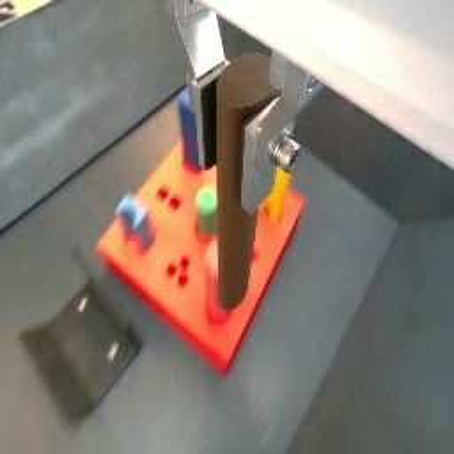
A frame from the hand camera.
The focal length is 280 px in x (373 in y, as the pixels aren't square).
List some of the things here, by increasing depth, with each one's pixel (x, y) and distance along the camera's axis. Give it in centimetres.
- blue block: [133, 215], 37.2 cm
- green cylinder peg: [206, 199], 38.0 cm
- black metal bracket: [87, 346], 38.6 cm
- red peg board: [169, 275], 40.0 cm
- blue block: [187, 116], 40.1 cm
- yellow peg: [273, 204], 40.5 cm

